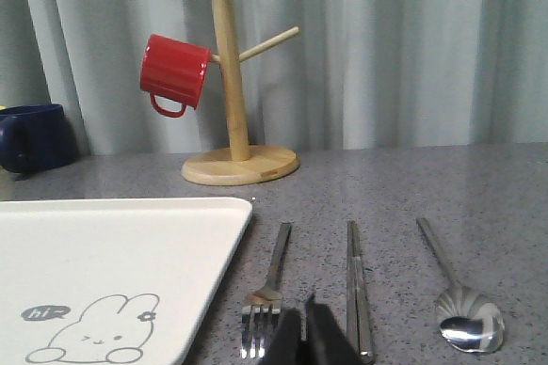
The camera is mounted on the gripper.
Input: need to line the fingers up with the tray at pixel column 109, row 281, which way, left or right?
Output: left
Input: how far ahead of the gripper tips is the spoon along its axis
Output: roughly 13.4 centimeters
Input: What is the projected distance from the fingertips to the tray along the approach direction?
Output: roughly 20.7 centimeters
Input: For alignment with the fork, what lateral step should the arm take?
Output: left by 2.6 centimeters
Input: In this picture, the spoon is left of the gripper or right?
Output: right
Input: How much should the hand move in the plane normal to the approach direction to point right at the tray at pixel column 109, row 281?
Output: left by 14.4 centimeters, then down by 9.6 centimeters
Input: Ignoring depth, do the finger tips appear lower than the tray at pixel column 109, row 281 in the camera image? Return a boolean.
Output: true
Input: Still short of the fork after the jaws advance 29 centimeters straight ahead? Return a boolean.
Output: false
